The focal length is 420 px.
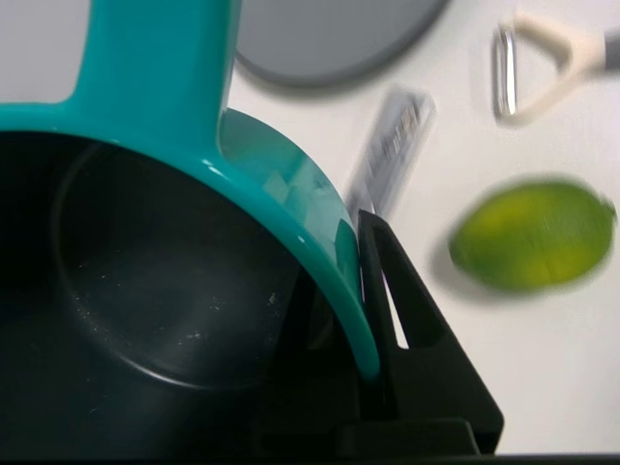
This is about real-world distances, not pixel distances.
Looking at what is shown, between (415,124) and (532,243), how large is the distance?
128 mm

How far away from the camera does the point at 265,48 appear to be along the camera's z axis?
0.355m

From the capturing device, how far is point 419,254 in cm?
30.1

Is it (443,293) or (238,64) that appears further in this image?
(238,64)

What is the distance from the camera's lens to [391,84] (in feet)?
1.034

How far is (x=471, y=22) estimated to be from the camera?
0.950ft

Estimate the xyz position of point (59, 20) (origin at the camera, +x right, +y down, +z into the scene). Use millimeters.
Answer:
(-298, -252, 489)

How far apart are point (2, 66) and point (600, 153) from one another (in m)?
0.666

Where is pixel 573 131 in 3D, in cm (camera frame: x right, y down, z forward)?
(16.6, -6.4, 26.0)

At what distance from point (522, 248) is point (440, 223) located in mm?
83

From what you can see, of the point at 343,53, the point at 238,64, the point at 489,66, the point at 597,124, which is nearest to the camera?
the point at 597,124

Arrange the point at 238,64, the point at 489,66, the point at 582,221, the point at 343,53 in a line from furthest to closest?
1. the point at 238,64
2. the point at 343,53
3. the point at 489,66
4. the point at 582,221

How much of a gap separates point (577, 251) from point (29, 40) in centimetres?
62.5

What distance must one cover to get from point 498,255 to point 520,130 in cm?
10.3

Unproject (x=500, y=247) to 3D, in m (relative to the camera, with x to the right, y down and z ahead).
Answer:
(0.101, 0.008, 0.220)

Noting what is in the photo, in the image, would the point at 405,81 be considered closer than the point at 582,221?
No

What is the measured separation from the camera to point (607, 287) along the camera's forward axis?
0.248 metres

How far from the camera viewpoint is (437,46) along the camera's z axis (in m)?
0.301

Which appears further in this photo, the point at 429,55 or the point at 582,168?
the point at 429,55

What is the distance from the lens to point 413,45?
1.012 feet

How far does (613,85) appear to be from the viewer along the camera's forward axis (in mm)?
251

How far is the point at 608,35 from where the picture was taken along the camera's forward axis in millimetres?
250

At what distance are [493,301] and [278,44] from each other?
0.863 feet
